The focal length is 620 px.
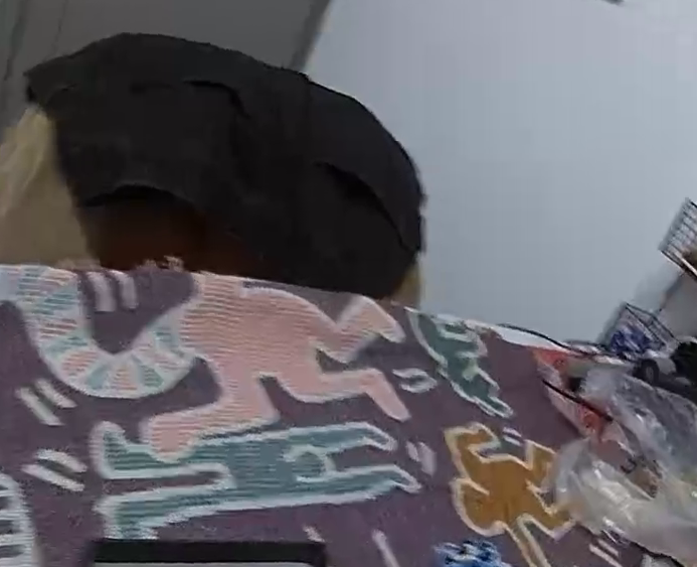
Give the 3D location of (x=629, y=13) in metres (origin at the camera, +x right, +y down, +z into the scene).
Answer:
(0.575, -0.546, 1.051)

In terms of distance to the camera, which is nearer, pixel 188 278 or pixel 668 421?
pixel 188 278

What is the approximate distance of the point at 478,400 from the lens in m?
0.577

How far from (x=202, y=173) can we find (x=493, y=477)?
1.309 ft

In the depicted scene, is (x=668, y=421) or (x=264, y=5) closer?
(x=668, y=421)

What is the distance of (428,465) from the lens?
447 millimetres

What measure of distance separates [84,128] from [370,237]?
0.335 meters

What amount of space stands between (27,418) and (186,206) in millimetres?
358

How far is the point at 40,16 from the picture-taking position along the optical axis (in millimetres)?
1312

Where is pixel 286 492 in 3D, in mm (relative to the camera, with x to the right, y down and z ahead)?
(-35, 124, 352)

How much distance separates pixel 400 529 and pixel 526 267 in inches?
36.79

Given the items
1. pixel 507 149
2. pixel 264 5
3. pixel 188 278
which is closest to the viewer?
pixel 188 278

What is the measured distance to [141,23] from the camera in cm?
148.2

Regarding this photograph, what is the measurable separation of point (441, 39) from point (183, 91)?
0.984 metres

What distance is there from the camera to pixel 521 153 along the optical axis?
1.250 meters

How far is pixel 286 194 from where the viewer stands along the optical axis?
690 millimetres

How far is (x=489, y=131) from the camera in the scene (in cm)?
131.4

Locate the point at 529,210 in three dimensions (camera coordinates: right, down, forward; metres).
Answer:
(0.372, -0.158, 1.227)

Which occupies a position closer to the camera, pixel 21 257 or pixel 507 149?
pixel 21 257

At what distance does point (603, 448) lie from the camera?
53.8 centimetres

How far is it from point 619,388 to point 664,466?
0.094 meters

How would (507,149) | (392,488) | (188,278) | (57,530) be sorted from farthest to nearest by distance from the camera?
(507,149), (188,278), (392,488), (57,530)

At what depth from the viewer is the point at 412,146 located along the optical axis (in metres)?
1.486
